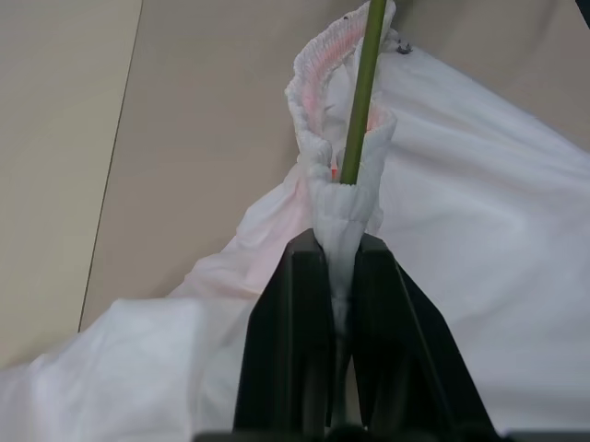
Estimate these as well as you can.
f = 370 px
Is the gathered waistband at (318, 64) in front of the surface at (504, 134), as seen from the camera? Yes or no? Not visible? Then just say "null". Yes.
